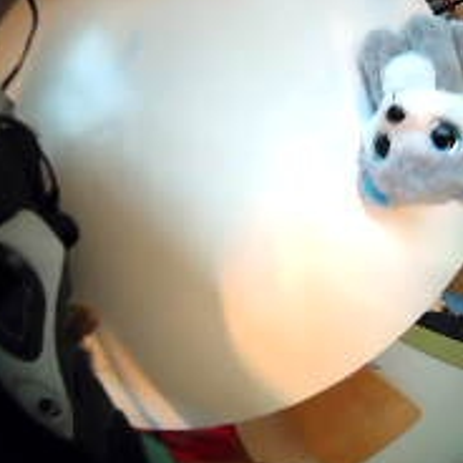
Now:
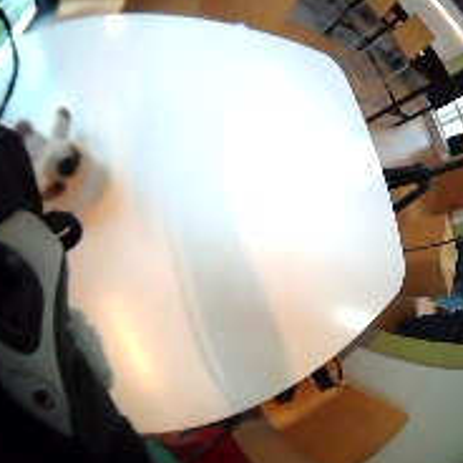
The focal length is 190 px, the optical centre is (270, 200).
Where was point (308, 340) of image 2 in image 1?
[420, 268]
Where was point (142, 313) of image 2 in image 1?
[187, 112]
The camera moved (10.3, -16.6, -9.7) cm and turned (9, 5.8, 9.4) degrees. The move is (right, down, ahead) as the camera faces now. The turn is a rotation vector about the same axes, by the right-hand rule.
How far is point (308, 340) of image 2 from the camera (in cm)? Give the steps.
In image 1: (420, 268)
Lens distortion: too large to triangulate
Depth ≈ 27.7 cm
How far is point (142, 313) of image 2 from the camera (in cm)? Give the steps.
In image 1: (187, 112)
Lens distortion: too large to triangulate
Depth ≈ 18.5 cm
